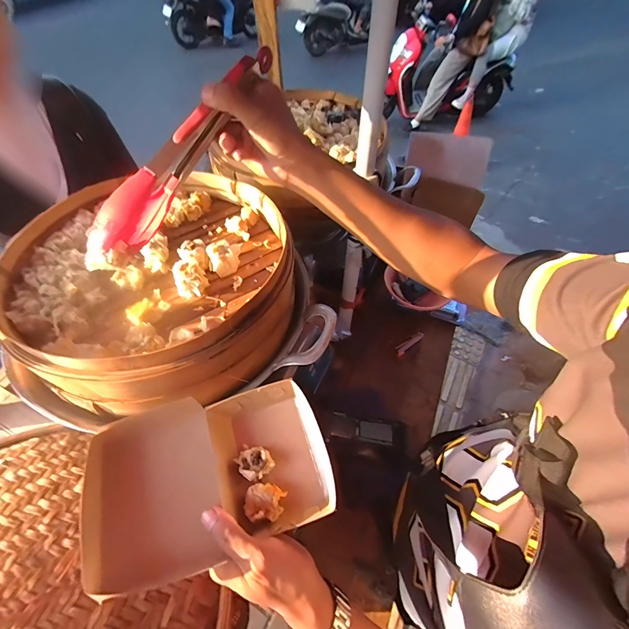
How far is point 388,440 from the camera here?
2.019ft

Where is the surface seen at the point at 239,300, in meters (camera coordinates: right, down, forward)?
(-0.106, -0.019, 0.453)

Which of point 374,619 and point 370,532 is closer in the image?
point 374,619

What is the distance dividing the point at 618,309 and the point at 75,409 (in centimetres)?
58.7

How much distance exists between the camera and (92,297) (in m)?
0.437

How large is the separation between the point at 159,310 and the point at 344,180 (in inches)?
11.74

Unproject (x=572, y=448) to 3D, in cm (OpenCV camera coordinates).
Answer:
(19.5, 10.1, 24.2)

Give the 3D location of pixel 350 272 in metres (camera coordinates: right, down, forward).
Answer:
(0.073, -0.085, 0.638)

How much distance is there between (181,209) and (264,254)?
17.1 cm

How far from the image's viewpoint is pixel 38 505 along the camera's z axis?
329 mm

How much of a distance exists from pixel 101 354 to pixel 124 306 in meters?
0.099

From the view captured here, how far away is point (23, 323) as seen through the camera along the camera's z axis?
1.301 ft

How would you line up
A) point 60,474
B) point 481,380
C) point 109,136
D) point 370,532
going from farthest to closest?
point 481,380, point 109,136, point 370,532, point 60,474

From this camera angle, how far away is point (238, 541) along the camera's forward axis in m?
0.272

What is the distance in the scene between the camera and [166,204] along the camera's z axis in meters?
0.350

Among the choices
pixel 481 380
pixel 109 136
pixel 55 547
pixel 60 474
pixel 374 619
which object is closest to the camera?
pixel 55 547

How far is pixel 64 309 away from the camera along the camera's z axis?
416 mm

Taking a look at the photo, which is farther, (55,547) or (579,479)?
(55,547)

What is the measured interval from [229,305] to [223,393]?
0.120 metres

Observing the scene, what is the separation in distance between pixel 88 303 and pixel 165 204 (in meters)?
0.197

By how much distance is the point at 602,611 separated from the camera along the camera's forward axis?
6.93 inches

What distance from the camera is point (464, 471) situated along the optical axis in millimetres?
403
